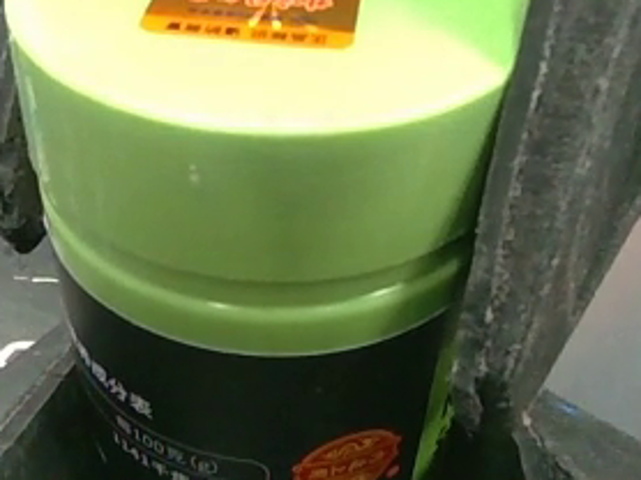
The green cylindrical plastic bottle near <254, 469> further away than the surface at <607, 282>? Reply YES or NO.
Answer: NO.
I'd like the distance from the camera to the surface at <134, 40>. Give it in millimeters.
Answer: 71 mm from the camera.
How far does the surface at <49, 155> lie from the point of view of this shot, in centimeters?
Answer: Around 8 cm.
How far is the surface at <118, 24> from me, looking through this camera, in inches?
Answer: That's 3 in.
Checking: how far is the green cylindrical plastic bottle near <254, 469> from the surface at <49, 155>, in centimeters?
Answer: I'd say 4 cm.
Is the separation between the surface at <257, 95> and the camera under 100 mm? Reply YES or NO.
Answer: YES.
